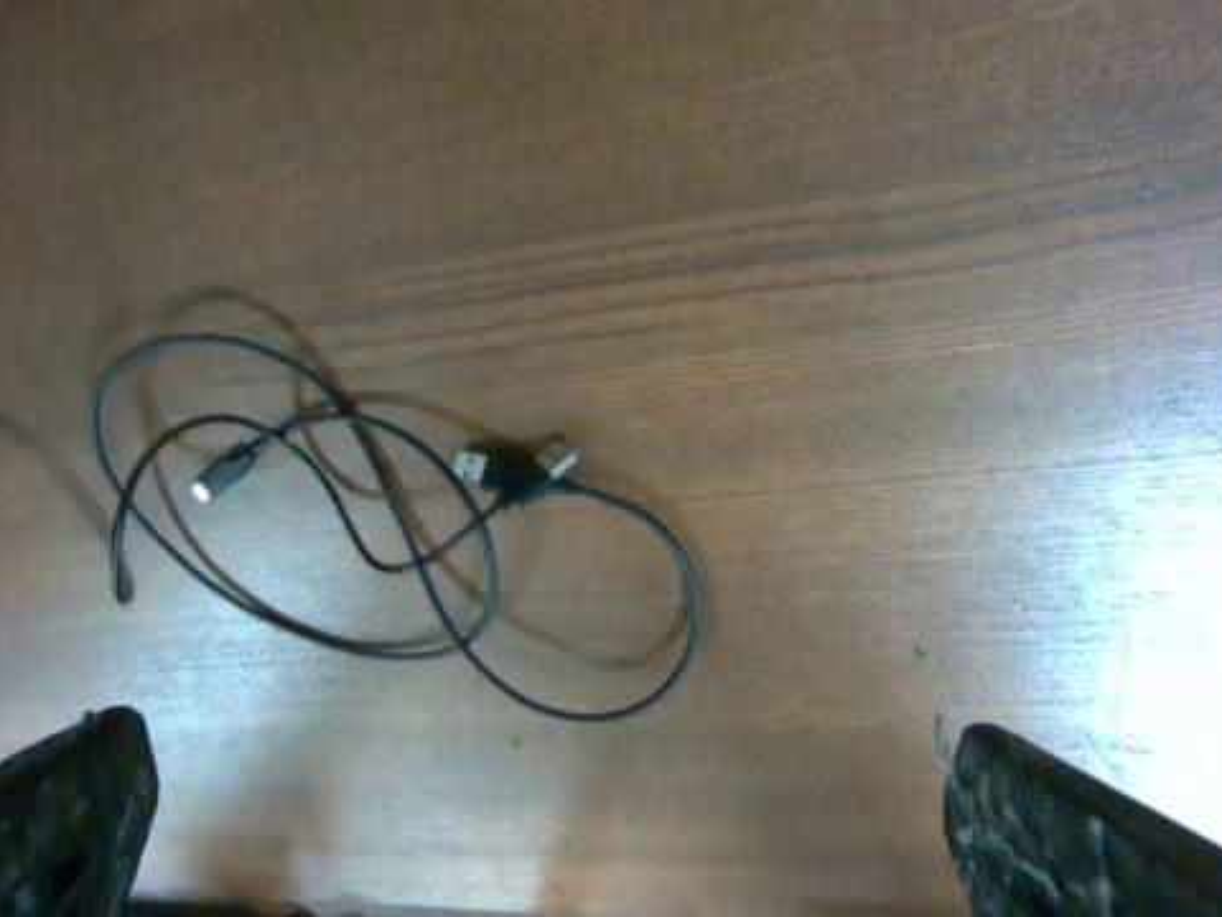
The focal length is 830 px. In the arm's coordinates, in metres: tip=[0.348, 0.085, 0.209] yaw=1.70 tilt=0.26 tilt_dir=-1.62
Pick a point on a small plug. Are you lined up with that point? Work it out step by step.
Small plug: pixel (222, 472)
Spot straight below the gripper: (717, 332)
Offset right in the picture ≈ -0.212 m
Offset up in the picture ≈ -0.076 m
Picture right, in the arm's axes = (cos(yaw), sin(yaw)) = (cos(1.70), sin(1.70)) = (-0.129, 0.992)
Picture up, in the arm's axes = (-sin(yaw), cos(yaw)) = (-0.992, -0.129)
Move = offset right × picture right + offset up × picture up = -0.212 × (-0.129, 0.992) + (-0.076) × (-0.992, -0.129) = (0.103, -0.200) m
Target = tip + move = (0.348, 0.085) + (0.103, -0.200) = (0.451, -0.115) m
Distance to move = √(0.103² + (-0.200)²) = 0.225 m
Lined up (within 0.02 m)? 0.225 ≥ 0.02, so no
